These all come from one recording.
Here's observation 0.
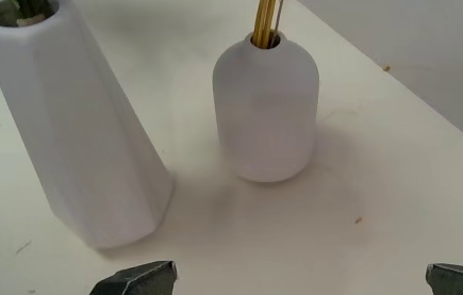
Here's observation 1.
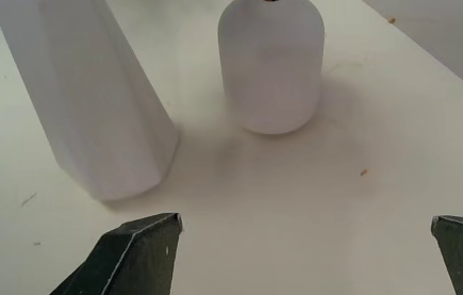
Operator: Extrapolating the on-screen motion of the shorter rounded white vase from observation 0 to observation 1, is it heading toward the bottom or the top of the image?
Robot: the top
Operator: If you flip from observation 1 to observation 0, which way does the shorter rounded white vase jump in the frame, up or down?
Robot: down
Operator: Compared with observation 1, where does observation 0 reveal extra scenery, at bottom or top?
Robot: top
